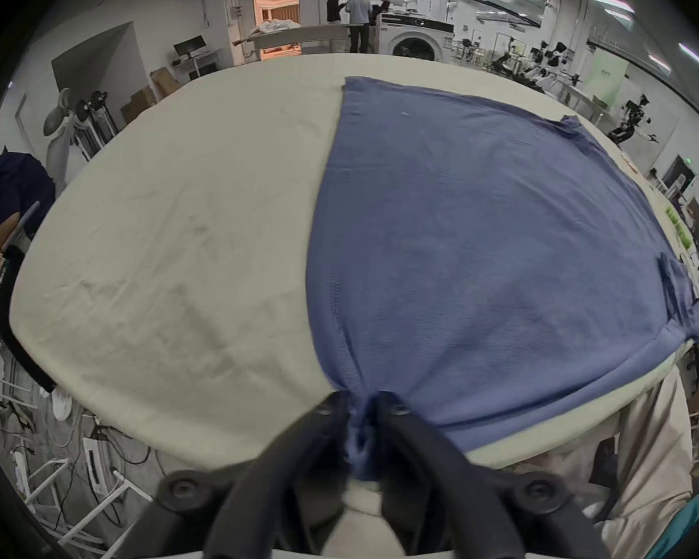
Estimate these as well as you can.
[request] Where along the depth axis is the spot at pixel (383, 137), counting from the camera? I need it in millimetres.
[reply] ~213 millimetres
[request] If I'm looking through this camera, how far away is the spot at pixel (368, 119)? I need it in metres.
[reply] ~0.236 metres
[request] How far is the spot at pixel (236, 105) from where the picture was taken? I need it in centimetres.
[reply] ~30.5 centimetres
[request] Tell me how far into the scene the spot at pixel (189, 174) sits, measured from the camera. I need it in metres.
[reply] ~0.193 metres
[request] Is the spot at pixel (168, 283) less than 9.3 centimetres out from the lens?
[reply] No
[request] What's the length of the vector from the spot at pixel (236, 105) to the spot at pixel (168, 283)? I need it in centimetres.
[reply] ~35.3 centimetres
